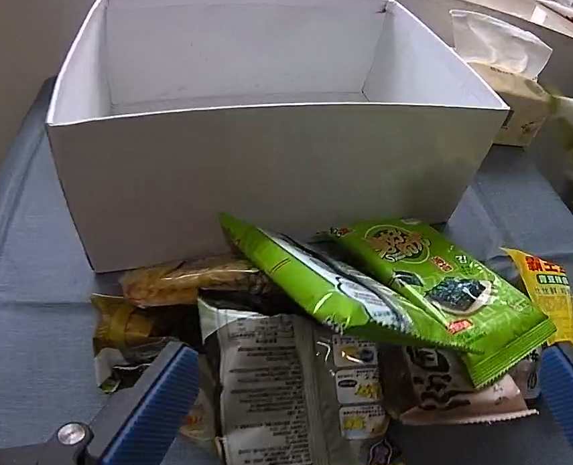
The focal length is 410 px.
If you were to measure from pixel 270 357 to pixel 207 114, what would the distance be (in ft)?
0.394

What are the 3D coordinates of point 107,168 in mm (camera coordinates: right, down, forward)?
(-96, -33, 202)

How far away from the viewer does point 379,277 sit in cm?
22.6

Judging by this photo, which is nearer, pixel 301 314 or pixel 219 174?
pixel 301 314

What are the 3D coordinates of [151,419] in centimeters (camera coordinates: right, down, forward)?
(-3.4, 4.3, 8.7)

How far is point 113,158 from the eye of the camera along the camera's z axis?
199 mm

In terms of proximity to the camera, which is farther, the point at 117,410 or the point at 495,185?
the point at 495,185

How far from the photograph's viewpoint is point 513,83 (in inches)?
14.92

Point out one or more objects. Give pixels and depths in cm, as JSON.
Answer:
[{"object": "white open box", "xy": [274, 138], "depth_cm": 21.9}, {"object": "grey packet", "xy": [281, 399], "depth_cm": 18.2}]

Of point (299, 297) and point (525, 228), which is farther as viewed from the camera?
point (525, 228)

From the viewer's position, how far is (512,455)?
0.673ft

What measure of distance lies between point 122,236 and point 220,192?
0.228 feet

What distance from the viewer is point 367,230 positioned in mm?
267

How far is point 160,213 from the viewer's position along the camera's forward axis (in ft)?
0.786

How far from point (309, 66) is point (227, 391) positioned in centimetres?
33.7

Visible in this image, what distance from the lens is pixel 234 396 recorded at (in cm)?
17.6

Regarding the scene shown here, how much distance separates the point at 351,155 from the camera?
24.6 cm

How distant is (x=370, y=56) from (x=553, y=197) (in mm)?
259
